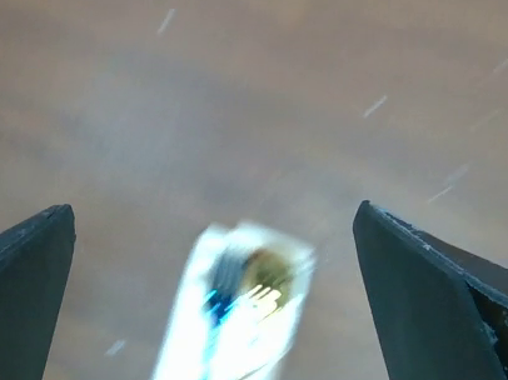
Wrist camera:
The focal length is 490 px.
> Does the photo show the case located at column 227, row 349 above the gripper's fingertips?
no
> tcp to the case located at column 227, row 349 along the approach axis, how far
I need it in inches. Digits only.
1.6
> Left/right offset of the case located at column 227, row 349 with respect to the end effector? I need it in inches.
0.3 right
